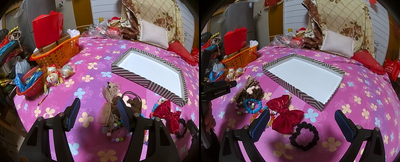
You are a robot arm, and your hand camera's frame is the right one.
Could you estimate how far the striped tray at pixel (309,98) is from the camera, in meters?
0.201 meters
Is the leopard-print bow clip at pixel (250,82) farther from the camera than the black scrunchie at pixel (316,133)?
yes
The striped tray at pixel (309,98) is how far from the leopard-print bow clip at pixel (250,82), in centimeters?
22.7 centimeters
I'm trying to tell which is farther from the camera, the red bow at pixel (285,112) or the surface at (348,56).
the surface at (348,56)
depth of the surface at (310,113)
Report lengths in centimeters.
19.9 centimeters
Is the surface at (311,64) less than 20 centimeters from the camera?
no
